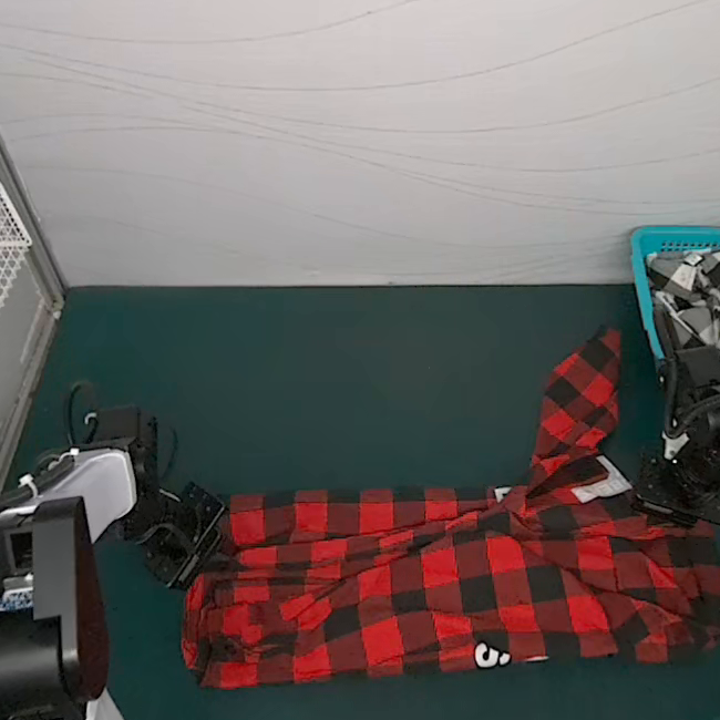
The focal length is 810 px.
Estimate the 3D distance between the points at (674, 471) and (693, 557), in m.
0.18
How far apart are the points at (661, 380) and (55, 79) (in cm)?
81.5
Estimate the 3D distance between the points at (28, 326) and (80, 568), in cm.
83.9
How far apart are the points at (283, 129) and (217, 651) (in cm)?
65.3
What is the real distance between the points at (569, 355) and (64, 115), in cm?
73.6
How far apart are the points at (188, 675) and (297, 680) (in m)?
0.12
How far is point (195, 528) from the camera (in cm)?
84.1
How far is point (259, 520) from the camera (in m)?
0.96
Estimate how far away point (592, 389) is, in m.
1.09
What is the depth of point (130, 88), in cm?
102.2
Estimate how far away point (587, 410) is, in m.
1.08
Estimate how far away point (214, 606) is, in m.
0.90
